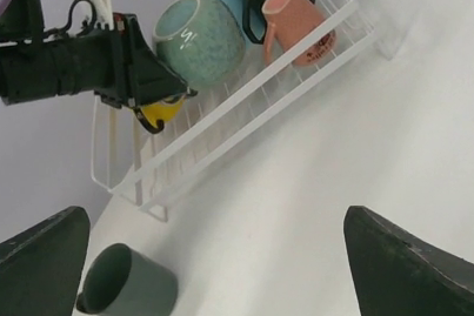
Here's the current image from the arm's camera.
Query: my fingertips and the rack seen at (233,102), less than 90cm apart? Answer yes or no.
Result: Yes.
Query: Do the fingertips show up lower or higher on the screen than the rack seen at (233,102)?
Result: Lower.
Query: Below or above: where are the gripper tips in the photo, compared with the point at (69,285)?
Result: Above.
